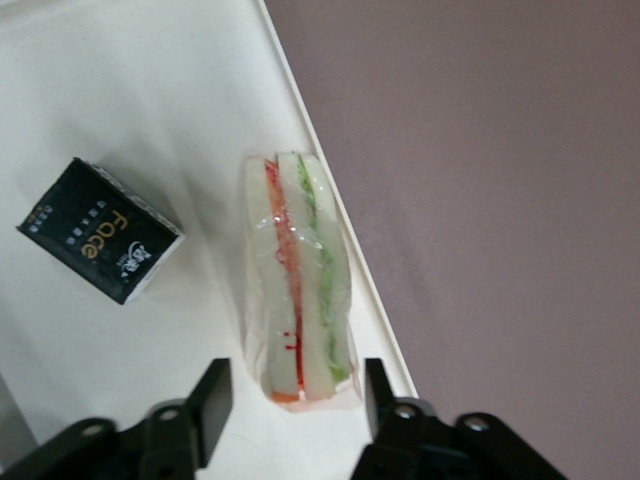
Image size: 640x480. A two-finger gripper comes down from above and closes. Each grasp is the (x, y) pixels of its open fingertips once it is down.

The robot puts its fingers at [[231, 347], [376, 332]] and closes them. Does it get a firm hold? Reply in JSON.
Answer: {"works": true}

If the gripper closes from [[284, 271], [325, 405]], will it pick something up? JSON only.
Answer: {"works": false, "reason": "slips"}

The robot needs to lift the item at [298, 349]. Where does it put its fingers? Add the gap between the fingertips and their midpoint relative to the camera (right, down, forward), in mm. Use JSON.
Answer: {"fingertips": [[224, 356], [378, 309]], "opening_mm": 75, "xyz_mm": [-10, 44, 182]}

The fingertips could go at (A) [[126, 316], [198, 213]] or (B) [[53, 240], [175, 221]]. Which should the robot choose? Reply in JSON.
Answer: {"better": "A", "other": "too_narrow"}

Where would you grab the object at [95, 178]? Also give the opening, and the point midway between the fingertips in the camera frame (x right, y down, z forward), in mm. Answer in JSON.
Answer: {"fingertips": [[66, 279], [167, 184]], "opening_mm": 88, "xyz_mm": [-131, -5, 241]}

